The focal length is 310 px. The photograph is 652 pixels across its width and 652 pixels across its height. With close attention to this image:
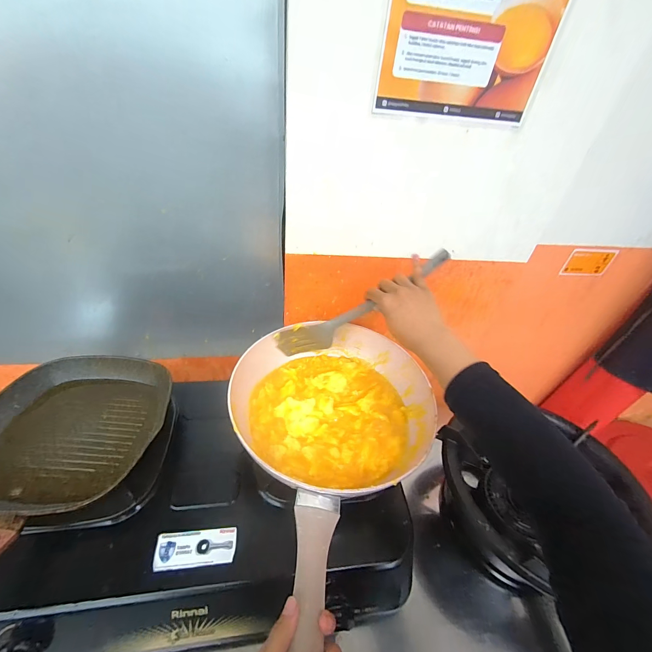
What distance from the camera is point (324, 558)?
1.036ft

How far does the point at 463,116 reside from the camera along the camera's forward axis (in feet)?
1.384

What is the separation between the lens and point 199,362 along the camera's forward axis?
0.753m

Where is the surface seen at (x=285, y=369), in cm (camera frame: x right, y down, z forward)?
(-7.4, 7.9, 57.0)

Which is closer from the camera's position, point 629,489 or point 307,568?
point 307,568

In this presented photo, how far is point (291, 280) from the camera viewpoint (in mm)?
548

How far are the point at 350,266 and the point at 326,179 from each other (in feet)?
0.478

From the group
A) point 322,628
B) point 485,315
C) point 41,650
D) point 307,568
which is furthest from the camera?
point 485,315

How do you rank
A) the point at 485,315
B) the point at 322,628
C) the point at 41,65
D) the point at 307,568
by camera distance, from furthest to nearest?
the point at 485,315 > the point at 41,65 > the point at 307,568 > the point at 322,628

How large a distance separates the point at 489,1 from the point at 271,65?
0.873 feet

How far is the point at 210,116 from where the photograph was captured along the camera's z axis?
473 millimetres

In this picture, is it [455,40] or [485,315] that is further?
[485,315]

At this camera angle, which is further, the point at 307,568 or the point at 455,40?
the point at 455,40

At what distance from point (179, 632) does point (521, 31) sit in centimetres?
82.2

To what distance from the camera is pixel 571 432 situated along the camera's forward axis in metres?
0.562

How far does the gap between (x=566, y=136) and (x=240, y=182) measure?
49.8cm

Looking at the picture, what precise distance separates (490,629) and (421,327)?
0.454 metres

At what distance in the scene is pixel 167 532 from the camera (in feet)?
1.349

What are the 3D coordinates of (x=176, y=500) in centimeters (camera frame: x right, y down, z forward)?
(-21.0, 24.6, 44.2)

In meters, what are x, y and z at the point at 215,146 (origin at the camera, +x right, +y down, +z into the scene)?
(-0.177, -0.288, 0.502)

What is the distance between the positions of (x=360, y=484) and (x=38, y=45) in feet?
2.394

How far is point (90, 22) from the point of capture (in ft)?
1.310

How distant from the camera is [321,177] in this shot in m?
0.451
